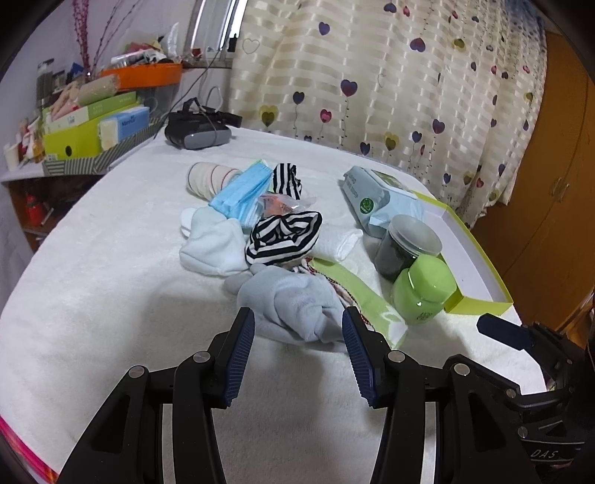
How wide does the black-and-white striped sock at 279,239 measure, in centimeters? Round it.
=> 4cm
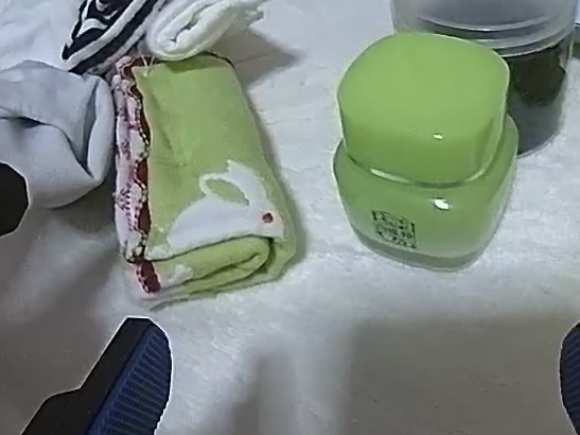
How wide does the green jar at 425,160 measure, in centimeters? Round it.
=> 5cm
